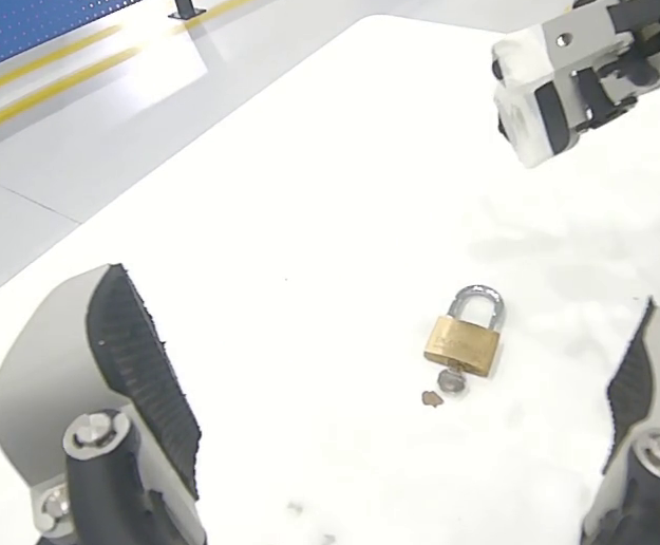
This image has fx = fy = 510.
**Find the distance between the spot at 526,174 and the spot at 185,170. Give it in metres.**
~0.332 metres

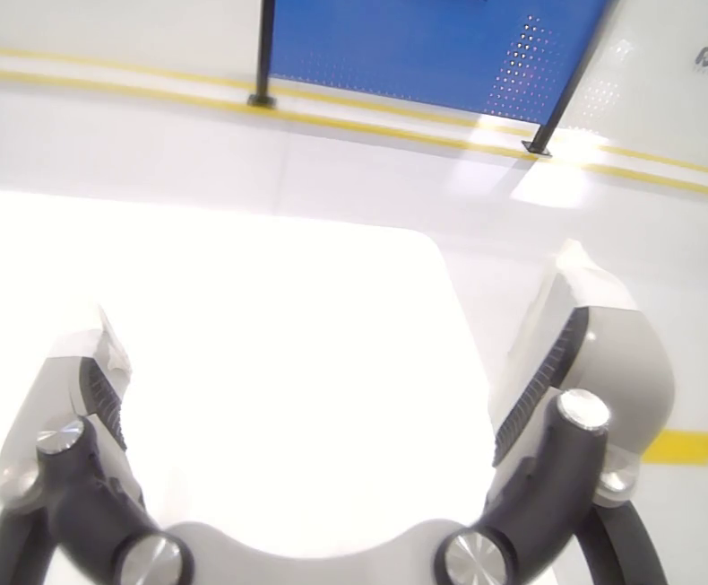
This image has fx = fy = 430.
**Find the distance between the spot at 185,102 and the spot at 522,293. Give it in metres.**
~1.688 metres

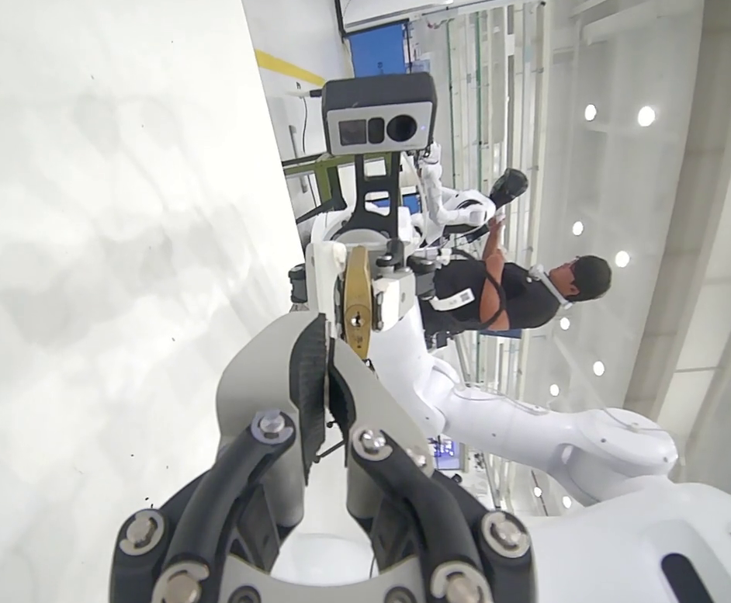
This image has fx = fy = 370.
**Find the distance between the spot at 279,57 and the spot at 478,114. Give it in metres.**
~3.646 metres

